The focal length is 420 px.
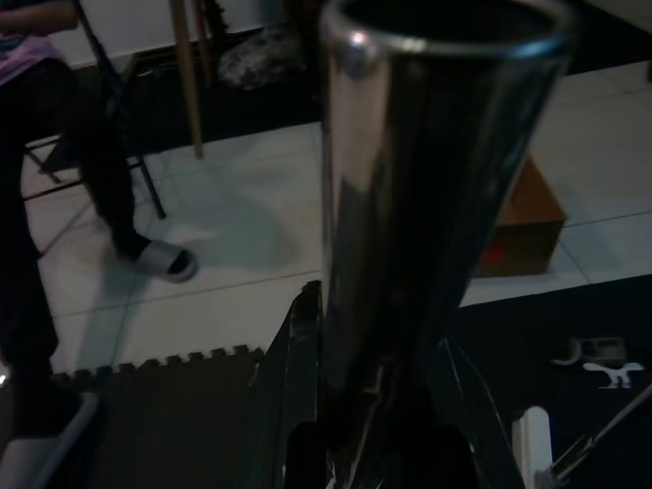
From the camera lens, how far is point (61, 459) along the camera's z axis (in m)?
0.731

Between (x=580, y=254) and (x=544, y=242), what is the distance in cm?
16.0

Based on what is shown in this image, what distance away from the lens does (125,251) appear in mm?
1045

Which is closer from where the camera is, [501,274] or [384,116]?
[384,116]

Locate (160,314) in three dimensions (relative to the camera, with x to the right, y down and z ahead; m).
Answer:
(-0.385, 0.163, 0.965)

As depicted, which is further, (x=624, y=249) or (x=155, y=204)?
(x=155, y=204)

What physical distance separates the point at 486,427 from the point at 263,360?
3.7 centimetres

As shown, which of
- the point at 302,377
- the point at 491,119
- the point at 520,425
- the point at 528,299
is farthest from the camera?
the point at 528,299

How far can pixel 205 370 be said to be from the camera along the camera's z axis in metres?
0.832

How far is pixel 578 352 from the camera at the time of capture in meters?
0.730

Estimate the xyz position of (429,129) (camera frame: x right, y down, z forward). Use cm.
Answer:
(1.1, -1.2, 4.4)

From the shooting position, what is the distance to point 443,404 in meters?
0.063

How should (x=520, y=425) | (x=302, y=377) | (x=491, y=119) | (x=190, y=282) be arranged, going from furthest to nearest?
(x=190, y=282)
(x=520, y=425)
(x=302, y=377)
(x=491, y=119)

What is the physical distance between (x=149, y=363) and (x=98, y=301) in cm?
27.3

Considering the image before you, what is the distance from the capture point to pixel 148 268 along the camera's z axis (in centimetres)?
105.6

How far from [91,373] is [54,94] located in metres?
0.593

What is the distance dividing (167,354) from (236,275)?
0.777 ft

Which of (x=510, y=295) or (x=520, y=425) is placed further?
(x=510, y=295)

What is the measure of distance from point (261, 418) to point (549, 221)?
32.95 inches

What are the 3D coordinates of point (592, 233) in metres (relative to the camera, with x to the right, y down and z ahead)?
(0.618, -0.025, 0.942)

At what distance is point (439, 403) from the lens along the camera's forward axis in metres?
0.063

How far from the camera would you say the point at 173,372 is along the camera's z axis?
839 millimetres

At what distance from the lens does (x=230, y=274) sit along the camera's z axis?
102.0cm
